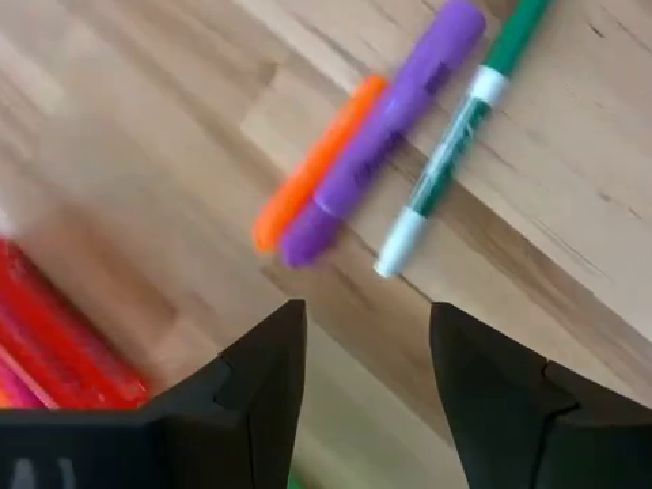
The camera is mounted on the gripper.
<question>How far above or below the gripper's pointing line does the purple marker at (385, 131) sit in the in-hand camera? A rough figure will do.</question>
<answer>Looks like 4 cm up.</answer>
<question>Figure out the distance from the fingertips to the orange marker at (318, 163). A rough figure will do.</question>
<answer>roughly 10 cm</answer>
<question>how to center the jaws on the green marker at (455, 136)? left or right, up or down, how much
A rough figure will do.</question>
<answer>It needs 4 cm right and 4 cm up.</answer>
<question>In this picture, how far from the camera is the green marker at (455, 136)? A rough figure will do.</question>
<answer>I'd estimate 17 cm.</answer>
<question>Question for the scene: gripper goes 10 cm ahead in its facing direction — is the purple marker at (385, 131) still beyond it?</question>
<answer>No.</answer>
